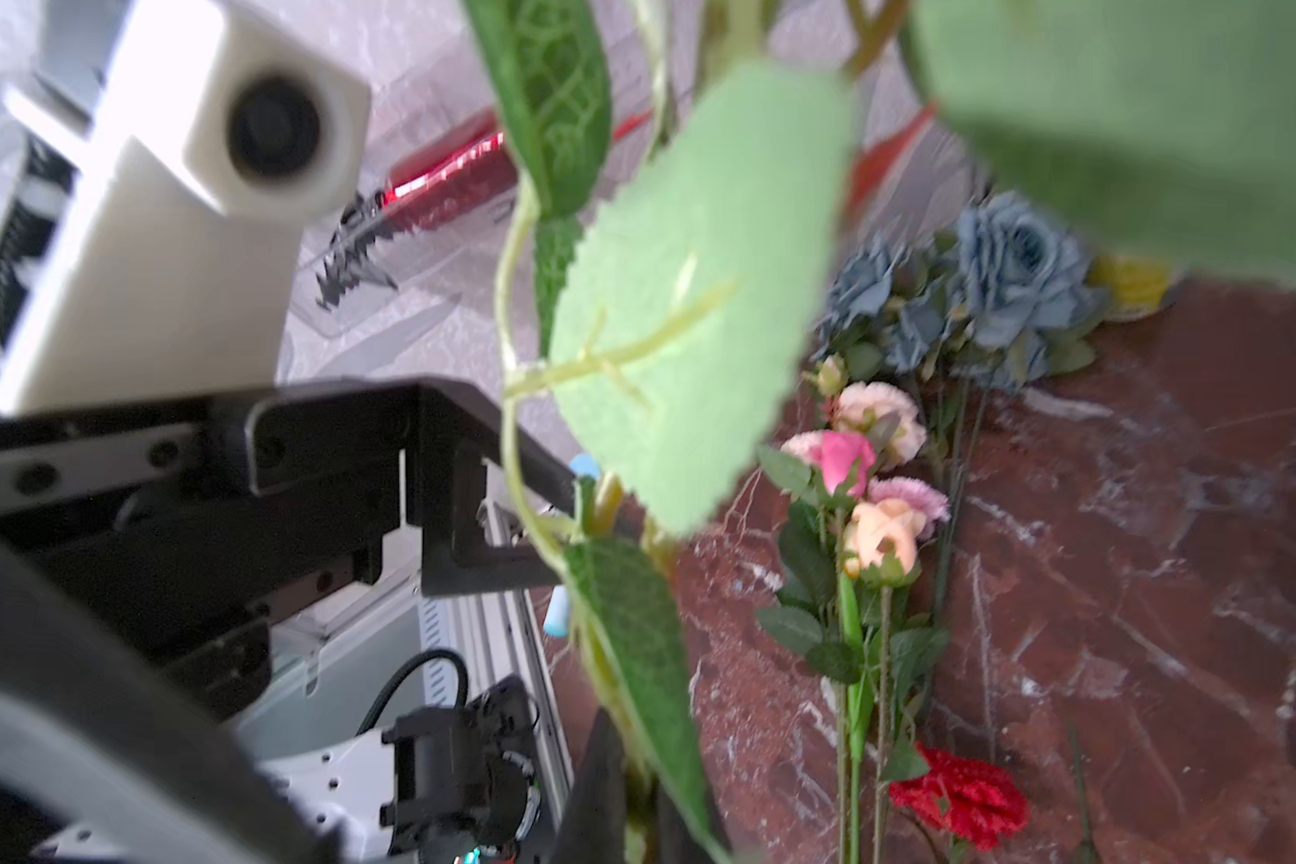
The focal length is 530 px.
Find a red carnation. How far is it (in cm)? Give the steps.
Location: (966, 799)
Edges: (946, 830), (979, 761)
Apparent size = √((979 - 946)² + (830 - 761)²) = 76 px
Actual size ≈ 4.4 cm
Depth = focal length · actual size / apparent size = 530 · 4.4 / 76 = 30.7 cm
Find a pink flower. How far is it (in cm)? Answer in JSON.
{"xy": [925, 500], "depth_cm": 40.4}
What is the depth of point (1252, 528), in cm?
35.7
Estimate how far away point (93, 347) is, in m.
0.102
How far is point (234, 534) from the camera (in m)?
0.124
